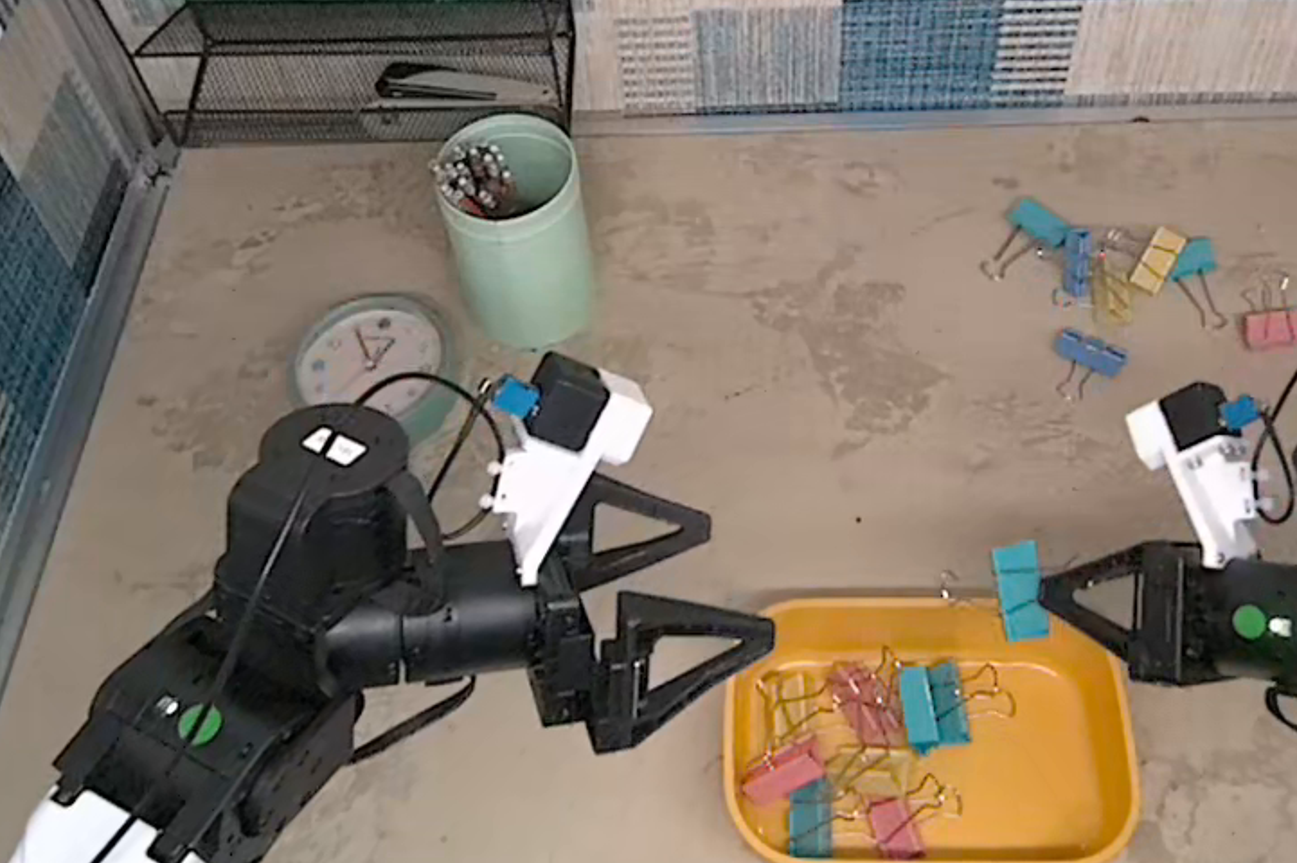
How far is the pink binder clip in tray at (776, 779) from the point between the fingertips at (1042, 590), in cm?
22.3
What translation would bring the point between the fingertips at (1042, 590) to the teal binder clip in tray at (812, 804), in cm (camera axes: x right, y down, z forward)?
-12.2, 15.3, 9.0
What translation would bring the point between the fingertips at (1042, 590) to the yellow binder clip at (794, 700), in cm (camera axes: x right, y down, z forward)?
-13.1, 10.3, 13.2
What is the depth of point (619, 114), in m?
1.264
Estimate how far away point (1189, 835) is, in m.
0.846
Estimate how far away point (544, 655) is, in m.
0.562
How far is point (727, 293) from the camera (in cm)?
111.4
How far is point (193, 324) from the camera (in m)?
1.099
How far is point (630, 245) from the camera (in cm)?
114.6
